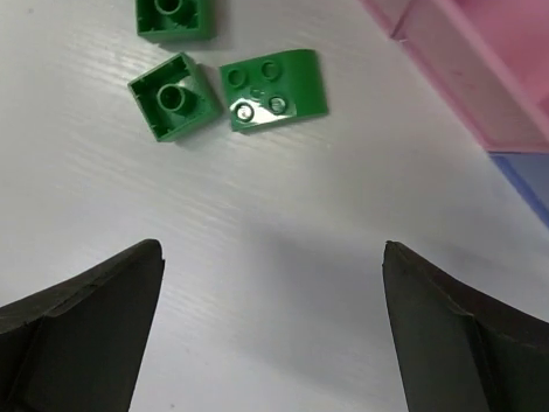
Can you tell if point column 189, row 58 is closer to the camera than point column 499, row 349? no
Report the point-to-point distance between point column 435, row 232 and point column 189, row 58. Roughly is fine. roughly 6 inches
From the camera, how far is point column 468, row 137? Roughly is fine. Depth: 9 inches.
